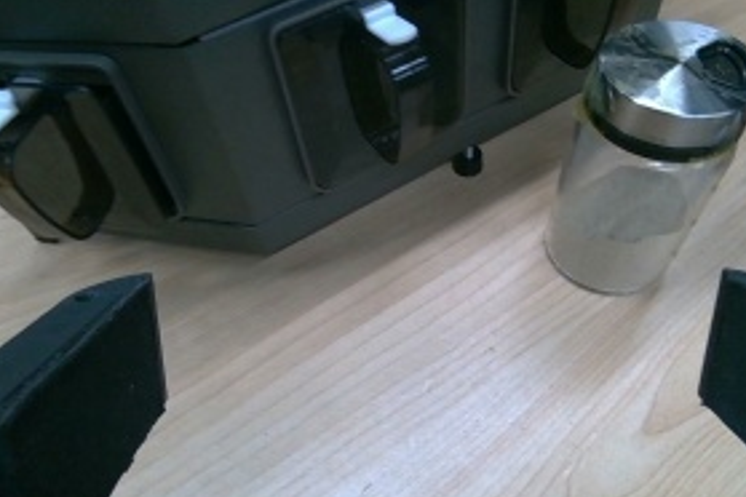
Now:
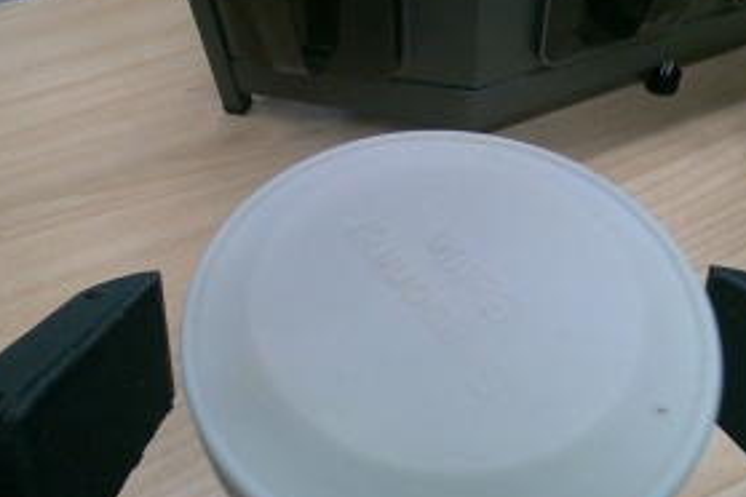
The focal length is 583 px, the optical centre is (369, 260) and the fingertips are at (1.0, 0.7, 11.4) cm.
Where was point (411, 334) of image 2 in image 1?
out of view
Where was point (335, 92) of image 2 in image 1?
[132, 228]
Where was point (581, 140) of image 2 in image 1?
[384, 240]
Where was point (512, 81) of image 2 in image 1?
[293, 209]
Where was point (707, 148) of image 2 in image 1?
[502, 237]
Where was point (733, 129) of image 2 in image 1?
[530, 211]
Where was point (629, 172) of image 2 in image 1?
[426, 274]
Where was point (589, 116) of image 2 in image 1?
[395, 209]
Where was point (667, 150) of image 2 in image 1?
[465, 244]
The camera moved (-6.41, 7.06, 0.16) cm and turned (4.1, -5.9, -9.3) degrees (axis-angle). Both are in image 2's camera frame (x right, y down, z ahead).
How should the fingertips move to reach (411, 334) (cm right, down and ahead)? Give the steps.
Match in image 1: out of view, so can't triangulate
Depth by eye ≈ 7.3 cm
Right of the camera = (x - centre x) · depth / focal length = (411 - 369) · 7.3 / 583 = 0.5 cm
Down from the camera = (y - centre y) · depth / focal length = (334 - 260) · 7.3 / 583 = 0.9 cm
From the fingertips = (right, down, depth) - fingertips = (0.5, 0.9, 7.3) - (1.0, 0.7, 11.4) = (-0.5, 0.2, -4.1) cm
Between the fingers? maybe
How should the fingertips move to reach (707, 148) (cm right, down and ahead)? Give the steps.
Match in image 1: (502, 237)
Lens distortion: small
With the camera's turn undone = (502, 237) rotated by (-4.1, 5.9, 9.3) degrees = (565, 306)
Parallax in y = 306 - 148 = 158 px
Pixels from centre = 306 - 260 = 46 px
Depth = (focal length · move down - pixels from centre · move ahead) / parallax = (583 · 7.06 - 46 · 0.16) / 158 = (4115.98 - 7.36) / 158 = 4108.62 / 158 = 26.0 cm
Right of the camera = (x - centre x) · depth / focal length = (707 - 369) · 26.0 / 583 = 15.1 cm
Down from the camera = (y - centre y) · depth / focal length = (148 - 260) · 26.0 / 583 = -5.0 cm
From the fingertips = (right, down, depth) - fingertips = (15.1, -5.0, 26.0) - (1.0, 0.7, 11.4) = (14.1, -5.7, 14.6) cm
Between the fingers? no
